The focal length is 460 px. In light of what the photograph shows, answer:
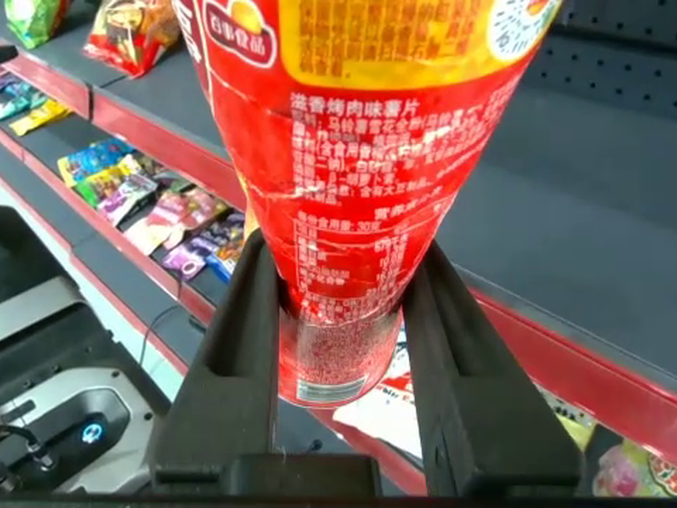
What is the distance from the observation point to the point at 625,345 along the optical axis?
12.16 inches

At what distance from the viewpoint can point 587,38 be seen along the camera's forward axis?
1.563 ft

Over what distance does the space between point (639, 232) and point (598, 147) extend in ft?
0.356

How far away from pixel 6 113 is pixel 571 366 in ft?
5.945

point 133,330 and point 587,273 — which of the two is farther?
point 133,330

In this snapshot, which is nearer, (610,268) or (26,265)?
(610,268)

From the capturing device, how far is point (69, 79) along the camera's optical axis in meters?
0.646

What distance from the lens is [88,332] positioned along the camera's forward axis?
457mm

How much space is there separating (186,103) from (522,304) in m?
0.448

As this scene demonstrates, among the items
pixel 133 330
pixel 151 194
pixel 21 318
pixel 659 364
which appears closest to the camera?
pixel 659 364

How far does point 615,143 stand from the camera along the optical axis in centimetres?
44.5

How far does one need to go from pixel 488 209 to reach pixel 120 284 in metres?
1.303

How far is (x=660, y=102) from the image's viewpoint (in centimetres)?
46.1

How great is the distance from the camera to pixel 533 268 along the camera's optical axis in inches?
13.87

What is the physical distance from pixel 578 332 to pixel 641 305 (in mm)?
50

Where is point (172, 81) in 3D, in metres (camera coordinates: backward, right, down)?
(-0.607, -0.226, -0.235)

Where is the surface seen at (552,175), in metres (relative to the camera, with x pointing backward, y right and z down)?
(-0.420, 0.186, -0.069)

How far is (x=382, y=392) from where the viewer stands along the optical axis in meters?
0.671

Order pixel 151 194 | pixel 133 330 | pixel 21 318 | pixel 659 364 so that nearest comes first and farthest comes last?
1. pixel 659 364
2. pixel 21 318
3. pixel 151 194
4. pixel 133 330

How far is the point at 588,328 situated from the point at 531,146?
0.200 m

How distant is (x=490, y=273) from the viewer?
0.351 meters

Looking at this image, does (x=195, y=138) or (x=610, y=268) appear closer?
(x=610, y=268)

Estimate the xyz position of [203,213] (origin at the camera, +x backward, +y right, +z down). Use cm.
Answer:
(-102.3, -30.8, -9.1)
